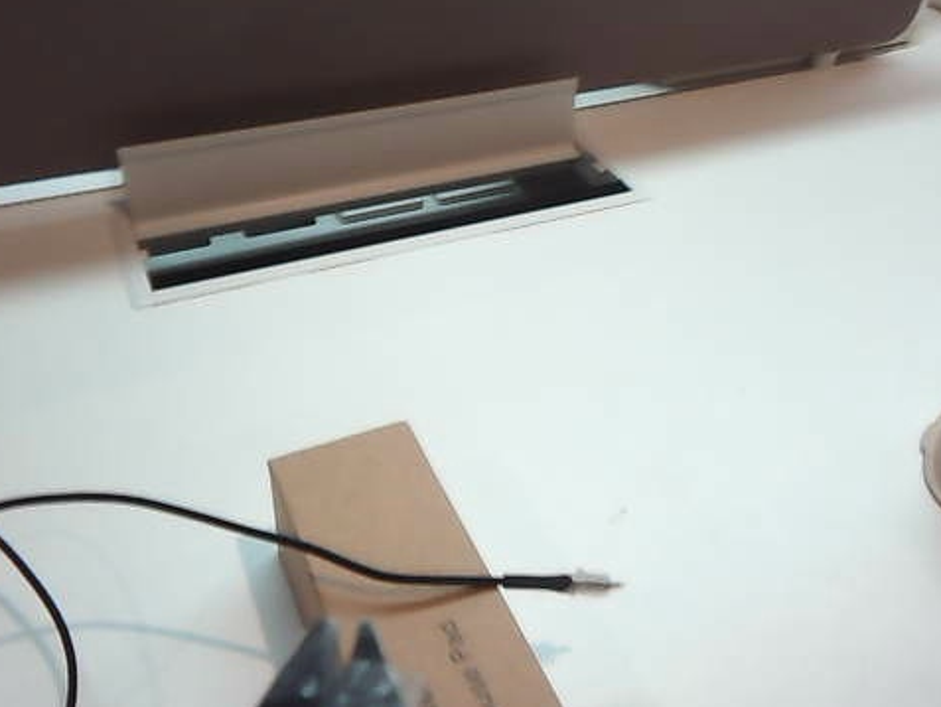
How much more must the gripper move forward for its fingers to be level with the brown cardboard box at pixel <363, 494>?
A. 8.8 in B. 5.3 in
Answer:
A
